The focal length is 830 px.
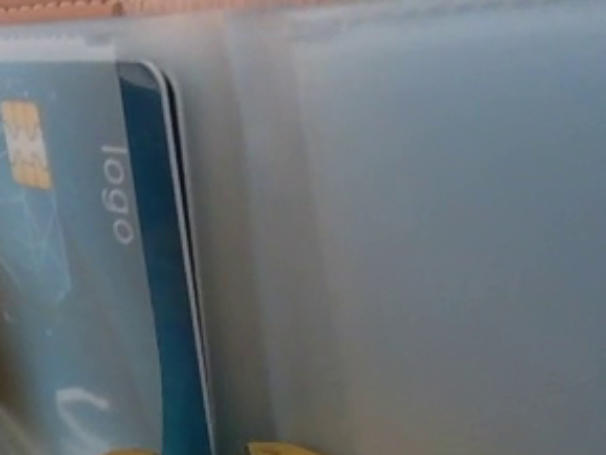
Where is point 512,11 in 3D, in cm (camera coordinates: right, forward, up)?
(1.8, 7.4, 1.9)

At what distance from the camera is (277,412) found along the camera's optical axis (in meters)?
0.10

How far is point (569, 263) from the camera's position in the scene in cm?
7.3

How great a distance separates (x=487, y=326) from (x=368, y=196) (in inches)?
0.64

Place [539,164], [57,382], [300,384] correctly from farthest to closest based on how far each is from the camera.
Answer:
[57,382] > [300,384] > [539,164]

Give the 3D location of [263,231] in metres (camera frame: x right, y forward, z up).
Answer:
(-0.005, 0.091, 0.000)

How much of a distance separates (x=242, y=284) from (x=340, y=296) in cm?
1.3

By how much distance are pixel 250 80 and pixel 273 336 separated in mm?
29

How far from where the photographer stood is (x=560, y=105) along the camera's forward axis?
71mm

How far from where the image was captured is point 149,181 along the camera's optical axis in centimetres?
9.6

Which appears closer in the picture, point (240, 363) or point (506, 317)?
point (506, 317)

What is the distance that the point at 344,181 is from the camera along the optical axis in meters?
0.08

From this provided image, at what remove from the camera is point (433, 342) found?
0.269 ft

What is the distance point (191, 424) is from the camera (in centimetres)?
10.3

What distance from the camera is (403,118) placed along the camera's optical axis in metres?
0.08

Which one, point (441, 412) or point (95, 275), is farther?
point (95, 275)

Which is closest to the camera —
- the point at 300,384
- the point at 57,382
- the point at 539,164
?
the point at 539,164

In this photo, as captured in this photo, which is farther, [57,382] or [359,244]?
[57,382]

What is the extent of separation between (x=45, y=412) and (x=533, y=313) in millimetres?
75

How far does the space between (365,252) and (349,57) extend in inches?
0.76

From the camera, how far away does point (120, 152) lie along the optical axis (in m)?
0.10

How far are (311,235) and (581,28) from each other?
33 millimetres

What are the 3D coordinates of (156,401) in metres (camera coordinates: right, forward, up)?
(-0.019, 0.104, -0.022)
